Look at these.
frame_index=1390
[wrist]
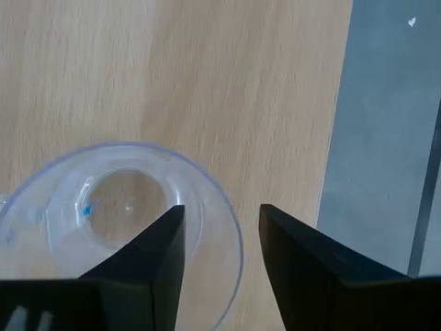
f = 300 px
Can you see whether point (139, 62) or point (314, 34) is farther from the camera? Point (314, 34) is further.
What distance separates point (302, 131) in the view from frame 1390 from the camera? 0.194 metres, roughly.
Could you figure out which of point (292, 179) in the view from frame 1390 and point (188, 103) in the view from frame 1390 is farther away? Point (292, 179) in the view from frame 1390 is further.
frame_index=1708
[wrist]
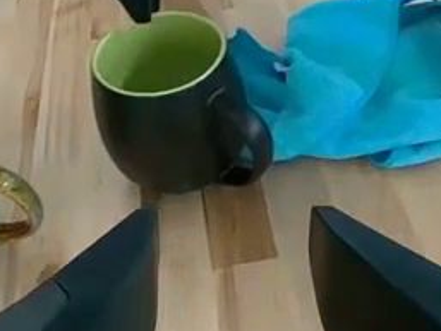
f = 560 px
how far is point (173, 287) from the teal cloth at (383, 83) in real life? They're about 0.217 metres apart.
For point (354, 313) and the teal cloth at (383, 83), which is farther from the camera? The teal cloth at (383, 83) is farther.
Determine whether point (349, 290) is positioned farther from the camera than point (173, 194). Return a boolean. False
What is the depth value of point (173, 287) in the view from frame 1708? 0.362 metres.
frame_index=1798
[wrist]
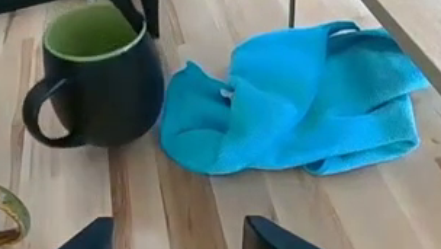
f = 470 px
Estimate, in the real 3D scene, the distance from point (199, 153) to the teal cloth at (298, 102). 0.099 metres
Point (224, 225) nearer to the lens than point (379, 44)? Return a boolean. True
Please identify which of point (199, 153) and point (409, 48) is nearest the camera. That's point (409, 48).
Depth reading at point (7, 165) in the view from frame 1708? Point (7, 165) in the view from frame 1708 sits about 0.448 metres away.
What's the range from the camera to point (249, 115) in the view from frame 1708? 0.344 metres or so.
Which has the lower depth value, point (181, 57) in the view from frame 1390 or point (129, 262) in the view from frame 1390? Point (129, 262) in the view from frame 1390 is closest.
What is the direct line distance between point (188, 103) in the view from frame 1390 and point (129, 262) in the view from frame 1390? It's about 0.121 metres.
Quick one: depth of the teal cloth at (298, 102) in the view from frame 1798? 0.436 metres.
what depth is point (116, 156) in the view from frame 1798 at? Close to 0.441 metres.
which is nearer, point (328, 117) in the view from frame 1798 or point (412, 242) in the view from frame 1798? I'd say point (412, 242) in the view from frame 1798.
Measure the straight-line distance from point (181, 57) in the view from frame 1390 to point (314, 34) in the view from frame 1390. Somewhere around 0.085 metres.
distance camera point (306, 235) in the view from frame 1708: Around 0.375 metres.
